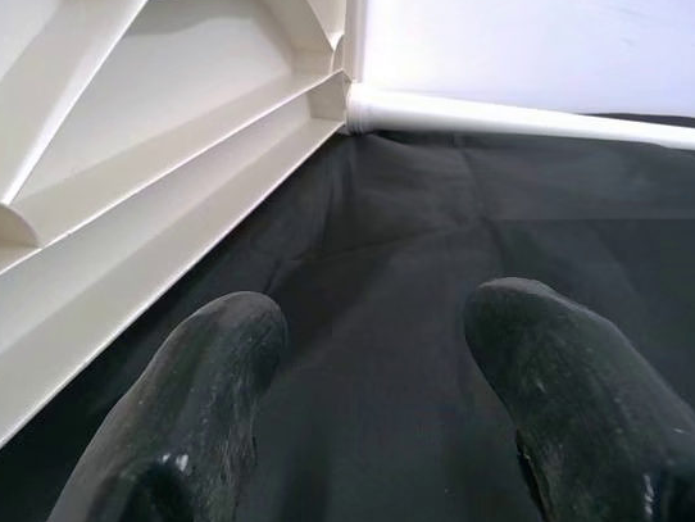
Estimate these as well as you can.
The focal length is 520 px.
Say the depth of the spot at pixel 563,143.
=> Depth: 49.4 centimetres.
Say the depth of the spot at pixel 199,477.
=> 6.0 centimetres.
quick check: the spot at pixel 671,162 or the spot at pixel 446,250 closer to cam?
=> I'd say the spot at pixel 446,250.
